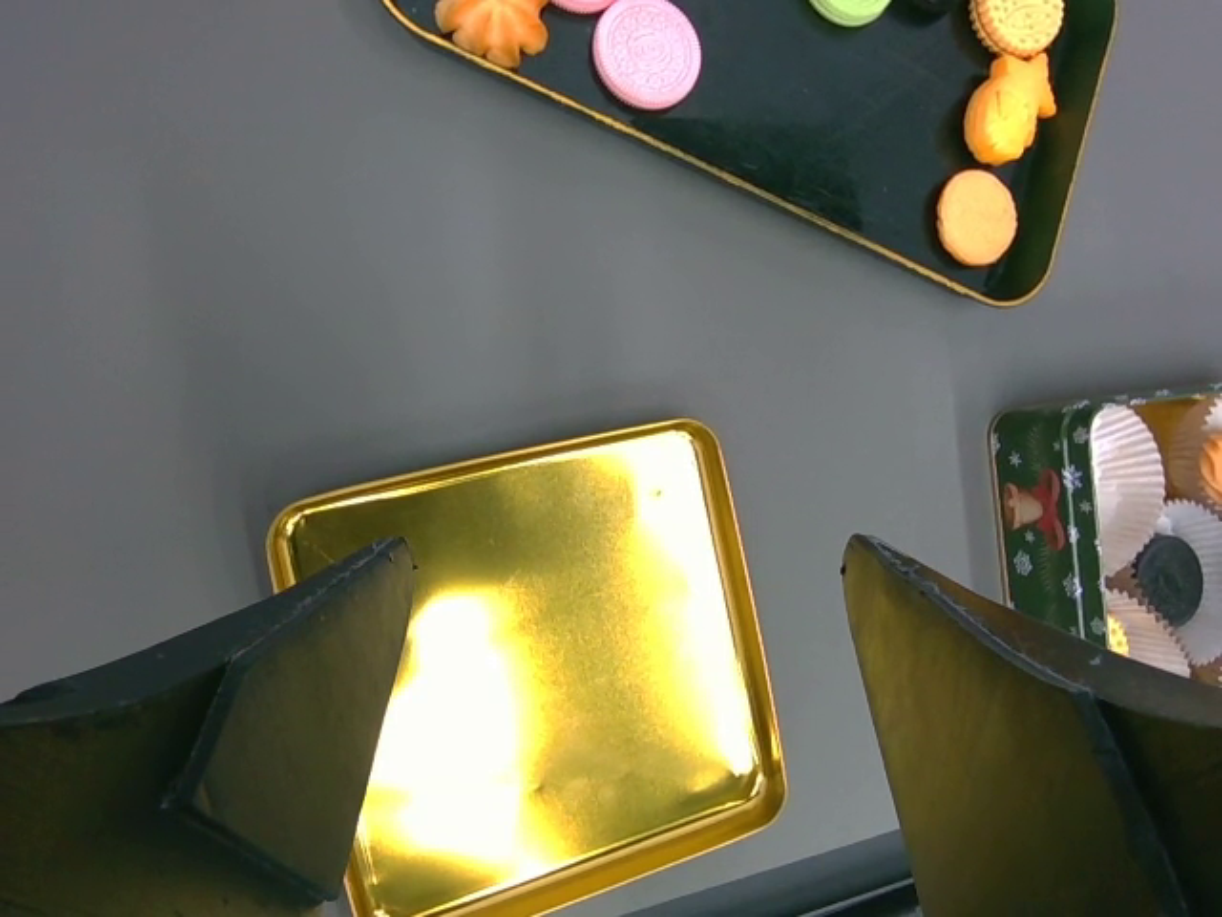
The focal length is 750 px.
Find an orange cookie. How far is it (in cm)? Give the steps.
Location: (978, 214)
Edges: (977, 170), (977, 266)
Span in pixels = 266 - 170 = 96 px
Real span ≈ 4.4 cm
Depth = focal length × real span / span in pixels = 750 × 4.4 / 96 = 34.4 cm
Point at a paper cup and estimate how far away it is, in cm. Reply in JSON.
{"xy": [1127, 463], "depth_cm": 34.7}
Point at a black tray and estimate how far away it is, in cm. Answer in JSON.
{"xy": [825, 119], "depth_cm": 32.7}
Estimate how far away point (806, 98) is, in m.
0.324
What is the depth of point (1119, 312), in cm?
38.0
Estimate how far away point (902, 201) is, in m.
0.338
